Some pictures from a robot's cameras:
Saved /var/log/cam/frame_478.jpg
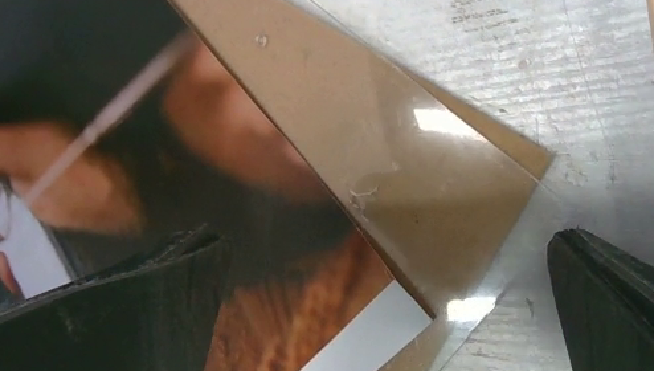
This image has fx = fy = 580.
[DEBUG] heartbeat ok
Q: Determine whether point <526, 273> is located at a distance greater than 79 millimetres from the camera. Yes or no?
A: yes
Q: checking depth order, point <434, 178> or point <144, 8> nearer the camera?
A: point <434, 178>
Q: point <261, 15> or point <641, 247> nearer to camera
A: point <641, 247>
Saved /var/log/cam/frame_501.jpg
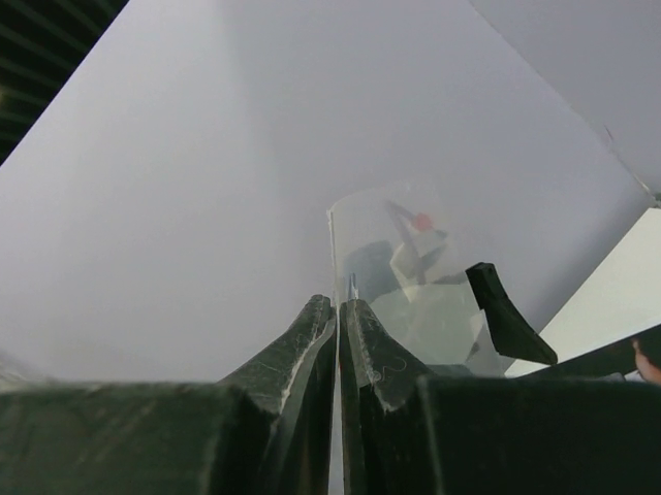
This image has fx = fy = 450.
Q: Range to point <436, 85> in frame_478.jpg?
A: about 157 millimetres
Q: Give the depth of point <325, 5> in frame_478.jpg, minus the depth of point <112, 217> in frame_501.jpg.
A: -596 millimetres
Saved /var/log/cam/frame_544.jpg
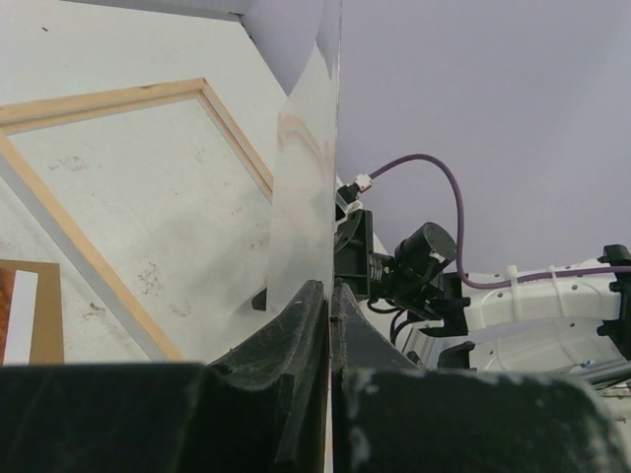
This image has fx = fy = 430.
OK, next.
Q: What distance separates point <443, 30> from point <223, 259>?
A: about 577 millimetres
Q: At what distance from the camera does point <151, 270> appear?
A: about 474 millimetres
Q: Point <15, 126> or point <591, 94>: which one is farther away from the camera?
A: point <591, 94>
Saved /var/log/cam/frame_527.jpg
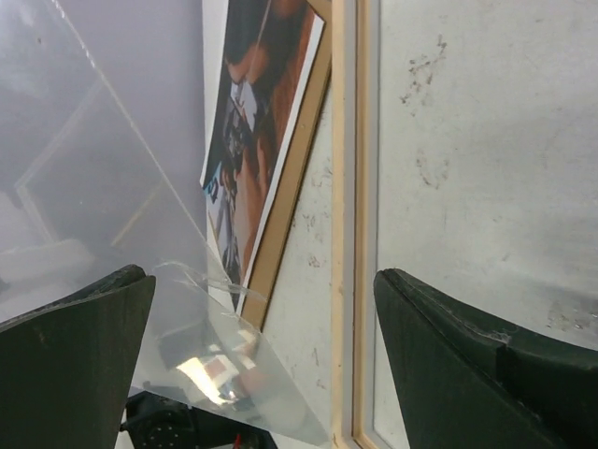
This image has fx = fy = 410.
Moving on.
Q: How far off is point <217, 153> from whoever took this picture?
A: about 625 millimetres
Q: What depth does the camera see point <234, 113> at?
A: about 522 millimetres
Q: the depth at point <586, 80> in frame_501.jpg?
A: about 721 millimetres
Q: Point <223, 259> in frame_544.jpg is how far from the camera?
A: about 558 millimetres
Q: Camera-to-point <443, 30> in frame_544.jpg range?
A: about 767 millimetres
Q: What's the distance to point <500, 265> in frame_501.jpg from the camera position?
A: about 864 millimetres
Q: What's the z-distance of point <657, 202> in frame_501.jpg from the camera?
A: about 834 millimetres
